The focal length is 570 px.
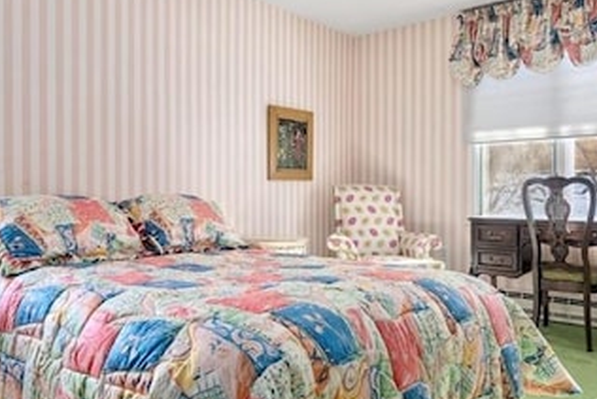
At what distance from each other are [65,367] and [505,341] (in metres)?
1.49

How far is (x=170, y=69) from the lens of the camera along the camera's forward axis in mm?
3621

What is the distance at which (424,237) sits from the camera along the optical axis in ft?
14.7

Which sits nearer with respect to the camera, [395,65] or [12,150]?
[12,150]

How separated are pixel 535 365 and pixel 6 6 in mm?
2939

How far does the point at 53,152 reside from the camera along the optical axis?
9.79 feet

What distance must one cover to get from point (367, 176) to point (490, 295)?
3.14m

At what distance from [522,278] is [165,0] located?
3375 millimetres

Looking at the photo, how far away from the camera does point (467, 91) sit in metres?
4.67

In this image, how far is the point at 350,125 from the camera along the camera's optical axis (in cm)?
525

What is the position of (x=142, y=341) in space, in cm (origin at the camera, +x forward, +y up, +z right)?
(136, -34, -38)

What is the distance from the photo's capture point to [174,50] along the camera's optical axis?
12.0ft

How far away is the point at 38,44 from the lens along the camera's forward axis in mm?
2920

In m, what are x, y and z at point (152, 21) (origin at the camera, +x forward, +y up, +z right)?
(3.50, 1.12, -0.93)

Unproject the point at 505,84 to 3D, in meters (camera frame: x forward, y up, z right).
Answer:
(4.51, 0.90, 1.60)

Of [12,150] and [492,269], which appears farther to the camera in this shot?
[492,269]

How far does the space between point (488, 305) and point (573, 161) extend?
106 inches

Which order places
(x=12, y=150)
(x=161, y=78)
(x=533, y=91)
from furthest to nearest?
(x=533, y=91) → (x=161, y=78) → (x=12, y=150)

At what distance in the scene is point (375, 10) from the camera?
454cm

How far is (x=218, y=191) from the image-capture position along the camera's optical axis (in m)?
3.95

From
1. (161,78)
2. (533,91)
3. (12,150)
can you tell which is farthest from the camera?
(533,91)

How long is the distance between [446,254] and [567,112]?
142cm

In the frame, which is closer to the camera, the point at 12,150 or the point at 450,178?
the point at 12,150
